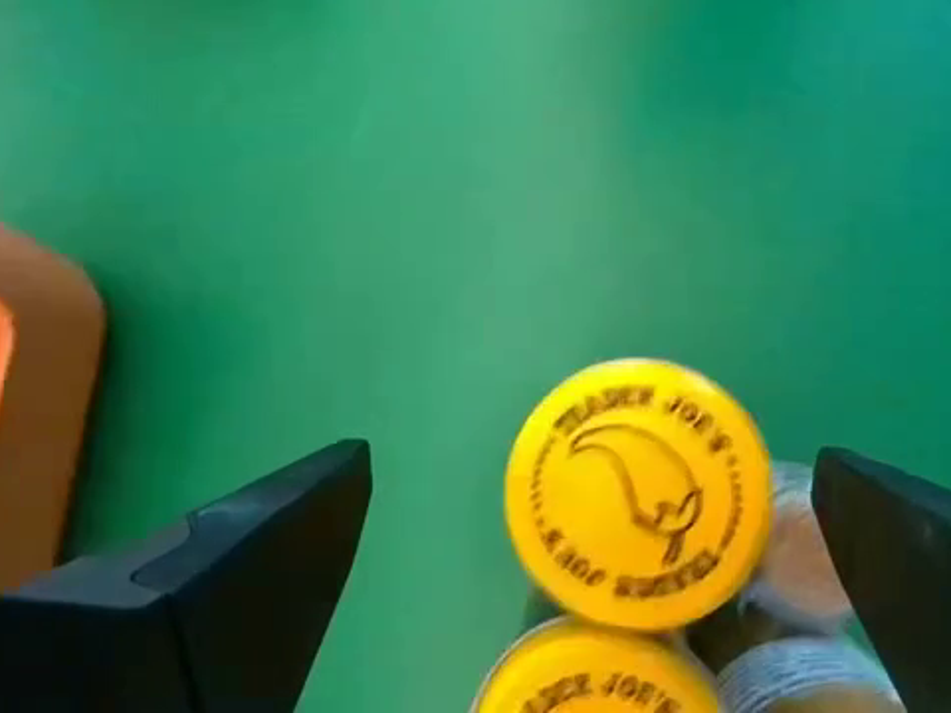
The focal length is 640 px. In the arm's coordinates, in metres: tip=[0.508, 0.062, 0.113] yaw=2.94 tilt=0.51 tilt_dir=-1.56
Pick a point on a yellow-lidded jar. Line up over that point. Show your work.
Yellow-lidded jar: at (640, 494)
Where the gripper would land: (594, 474)
Error right in the picture ~ 0.009 m
Error up in the picture ~ -0.003 m
Picture right, in the arm's axes = (cos(yaw), sin(yaw)) = (cos(2.94), sin(2.94)) = (-0.980, 0.200)
Picture up, in the arm's axes = (-sin(yaw), cos(yaw)) = (-0.200, -0.980)
Move = error right * picture right + error up * picture up = 0.009 * (-0.980, 0.200) + (-0.003) * (-0.200, -0.980) = (-0.008, 0.005) m
New position = tip + move = (0.508, 0.062) + (-0.008, 0.005) = (0.500, 0.067) m
Length of the move = sqrt((-0.008)**2 + 0.005**2) = 0.009 m
Lined up already (within 0.02 m)? 0.009 < 0.02, so yes
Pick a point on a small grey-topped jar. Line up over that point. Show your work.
Small grey-topped jar: at (795, 672)
Where the gripper would land: (594, 474)
Error right in the picture ~ 0.045 m
Error up in the picture ~ -0.046 m
Picture right, in the arm's axes = (cos(yaw), sin(yaw)) = (cos(2.94), sin(2.94)) = (-0.980, 0.200)
Picture up, in the arm's axes = (-sin(yaw), cos(yaw)) = (-0.200, -0.980)
Move = error right * picture right + error up * picture up = 0.045 * (-0.980, 0.200) + (-0.046) * (-0.200, -0.980) = (-0.035, 0.054) m
New position = tip + move = (0.508, 0.062) + (-0.035, 0.054) = (0.473, 0.116) m
Length of the move = sqrt((-0.035)**2 + 0.054**2) = 0.064 m
Lined up already (within 0.02 m)? 0.064 >= 0.02, so no
